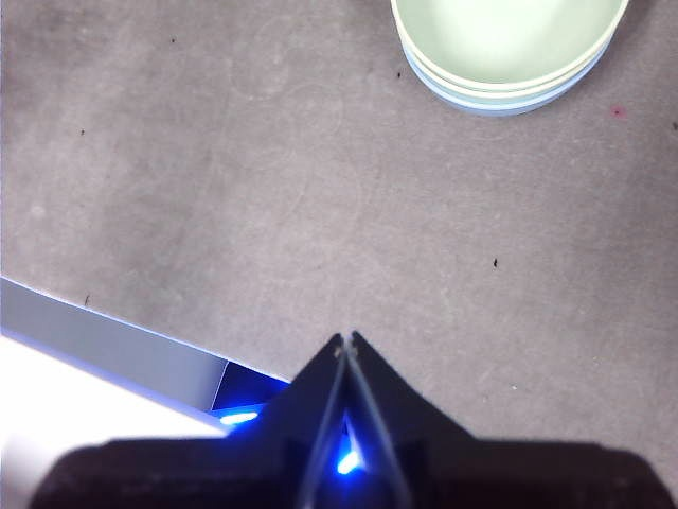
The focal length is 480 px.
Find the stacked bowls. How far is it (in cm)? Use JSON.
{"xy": [509, 54], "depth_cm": 35.7}
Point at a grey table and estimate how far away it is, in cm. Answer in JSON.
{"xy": [266, 191], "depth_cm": 39.7}
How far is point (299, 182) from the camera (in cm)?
39.1
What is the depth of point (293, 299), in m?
0.380
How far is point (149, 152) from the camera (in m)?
0.432
